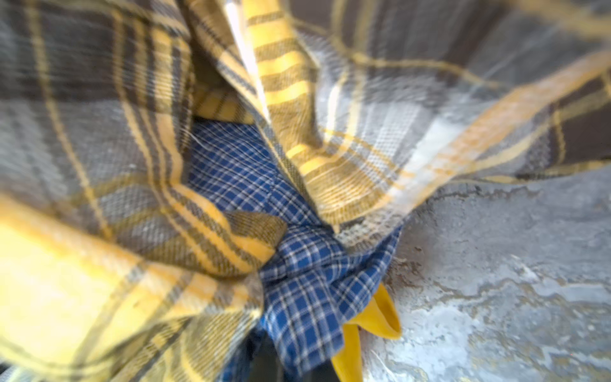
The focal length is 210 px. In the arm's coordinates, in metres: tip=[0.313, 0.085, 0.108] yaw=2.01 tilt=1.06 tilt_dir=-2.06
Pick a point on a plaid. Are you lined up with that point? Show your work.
Plaid: at (300, 308)
Spot straight below the gripper: (382, 289)
Gap right in the image: about 0.026 m (measured in the arm's xy plane; from this camera angle, the point appears left of the landing spot)
Gap up in the image: about 0.006 m (measured in the arm's xy plane; from this camera angle, the point appears below the landing spot)
Image right, in the arm's axes = (cos(yaw), sin(yaw)) = (cos(2.01), sin(2.01)) = (-0.425, 0.905)
Image up, in the arm's axes = (-sin(yaw), cos(yaw)) = (-0.905, -0.425)
Move = gap right * image right + gap up * image up = 0.026 * (-0.425, 0.905) + 0.006 * (-0.905, -0.425) = (-0.016, 0.021) m
Target = tip + move = (0.313, 0.085) + (-0.016, 0.021) = (0.297, 0.106) m
Length of the move = sqrt((-0.016)^2 + 0.021^2) = 0.026 m
Lined up (within 0.02 m)? 0.026 >= 0.02, so no
